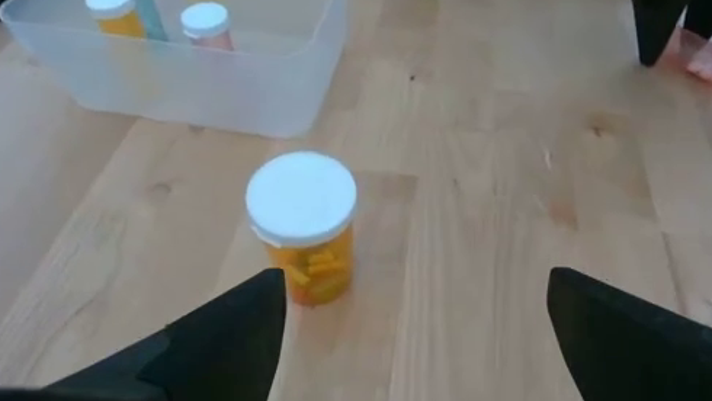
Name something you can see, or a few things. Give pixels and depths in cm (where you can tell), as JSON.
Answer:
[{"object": "clear bin", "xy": [257, 82]}, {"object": "central amber bottle", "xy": [301, 227], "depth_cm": 18.2}]

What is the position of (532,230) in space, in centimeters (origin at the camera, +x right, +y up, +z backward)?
(9.8, -1.7, -25.6)

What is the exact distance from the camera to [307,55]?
25.1 centimetres

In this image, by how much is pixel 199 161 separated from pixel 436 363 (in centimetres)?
18.3

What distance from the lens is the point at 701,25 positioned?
13.02 inches

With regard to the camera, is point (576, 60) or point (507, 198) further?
point (576, 60)

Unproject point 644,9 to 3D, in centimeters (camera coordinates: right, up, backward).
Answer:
(19.7, 13.0, -31.2)

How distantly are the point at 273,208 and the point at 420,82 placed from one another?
0.619ft

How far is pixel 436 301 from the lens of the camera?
23.1 centimetres

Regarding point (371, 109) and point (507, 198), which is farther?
point (371, 109)

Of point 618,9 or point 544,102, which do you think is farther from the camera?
point 618,9

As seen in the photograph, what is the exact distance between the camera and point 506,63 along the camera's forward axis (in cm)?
34.8

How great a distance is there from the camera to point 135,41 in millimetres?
259

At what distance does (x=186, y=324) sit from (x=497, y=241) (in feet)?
0.665

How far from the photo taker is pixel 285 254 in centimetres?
19.5

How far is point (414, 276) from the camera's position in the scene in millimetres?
240

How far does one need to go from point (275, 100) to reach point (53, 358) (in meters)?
0.169

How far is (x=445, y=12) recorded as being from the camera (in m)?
0.389
